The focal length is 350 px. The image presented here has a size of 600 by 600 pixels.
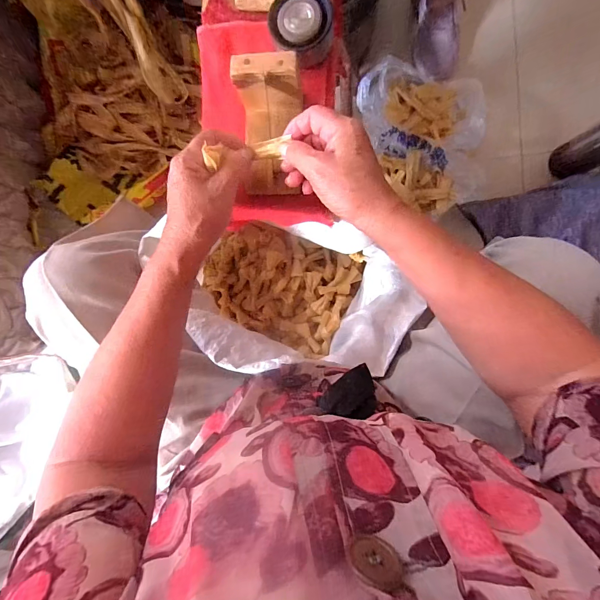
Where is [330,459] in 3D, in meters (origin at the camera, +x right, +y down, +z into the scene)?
(0.020, 0.105, 0.232)

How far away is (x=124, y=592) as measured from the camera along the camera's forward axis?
19.6cm

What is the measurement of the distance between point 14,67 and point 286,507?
96.8cm

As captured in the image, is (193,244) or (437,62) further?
(437,62)

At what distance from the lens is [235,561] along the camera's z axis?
0.189 metres

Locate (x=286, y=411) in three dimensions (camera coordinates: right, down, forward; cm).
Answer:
(-1.4, 10.9, 34.2)

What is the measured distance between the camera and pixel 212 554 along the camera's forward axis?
0.623ft

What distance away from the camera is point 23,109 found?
2.400 ft

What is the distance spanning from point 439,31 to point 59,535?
92.0cm

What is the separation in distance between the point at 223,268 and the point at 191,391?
248 millimetres

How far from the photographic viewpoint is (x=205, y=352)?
447 millimetres

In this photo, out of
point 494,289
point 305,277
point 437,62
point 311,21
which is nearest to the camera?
point 494,289

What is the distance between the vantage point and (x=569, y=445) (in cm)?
23.9

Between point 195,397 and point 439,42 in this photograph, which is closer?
point 195,397

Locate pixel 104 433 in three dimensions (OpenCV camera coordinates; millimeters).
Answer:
(-156, 106, 277)

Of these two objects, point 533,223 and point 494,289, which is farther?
point 533,223

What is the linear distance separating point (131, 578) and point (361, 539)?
0.137 m

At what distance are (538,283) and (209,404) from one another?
1.258 feet

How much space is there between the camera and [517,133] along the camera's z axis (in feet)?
2.434

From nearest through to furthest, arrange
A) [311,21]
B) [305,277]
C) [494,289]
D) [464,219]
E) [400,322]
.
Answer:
[494,289], [311,21], [400,322], [305,277], [464,219]

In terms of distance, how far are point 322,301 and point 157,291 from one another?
12.68 inches

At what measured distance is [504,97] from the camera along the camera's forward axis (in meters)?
0.731

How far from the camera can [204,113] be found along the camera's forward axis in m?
0.384
